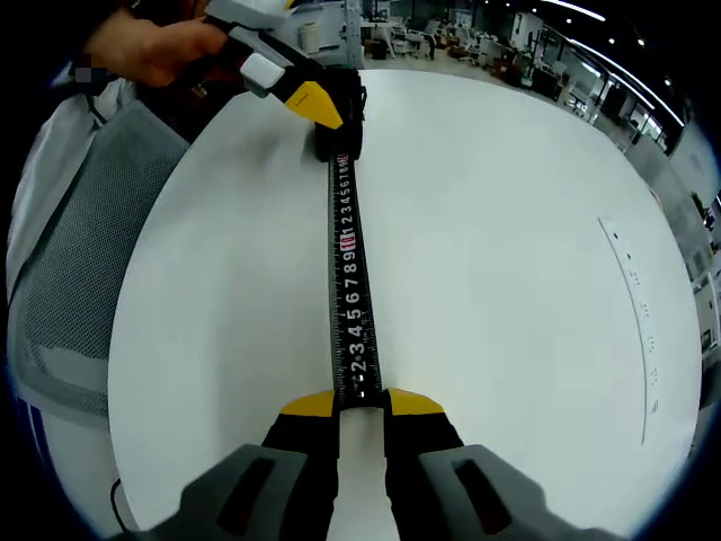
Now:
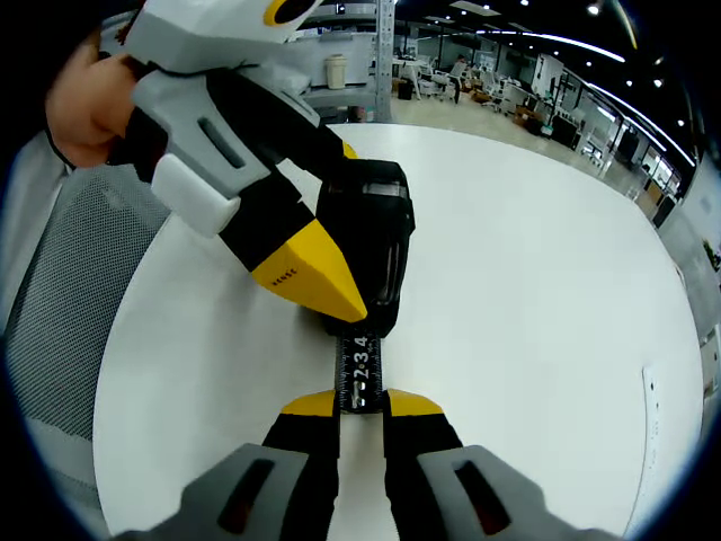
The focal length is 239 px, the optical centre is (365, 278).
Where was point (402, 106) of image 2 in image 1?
[376, 64]
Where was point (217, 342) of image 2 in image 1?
[245, 188]
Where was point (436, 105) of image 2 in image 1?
[411, 62]
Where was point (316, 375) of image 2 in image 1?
[315, 186]
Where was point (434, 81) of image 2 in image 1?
[408, 40]
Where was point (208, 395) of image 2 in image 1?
[237, 217]
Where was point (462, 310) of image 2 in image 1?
[411, 152]
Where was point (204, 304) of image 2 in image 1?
[233, 176]
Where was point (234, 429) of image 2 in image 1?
[256, 230]
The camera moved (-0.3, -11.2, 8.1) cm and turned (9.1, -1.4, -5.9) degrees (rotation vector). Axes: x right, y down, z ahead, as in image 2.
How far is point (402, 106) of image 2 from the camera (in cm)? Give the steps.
In image 1: (376, 64)
Lens distortion: too large to triangulate
Depth ≈ 281.5 cm
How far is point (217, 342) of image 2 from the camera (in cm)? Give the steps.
In image 1: (245, 188)
Lens distortion: too large to triangulate
Depth ≈ 14.1 cm
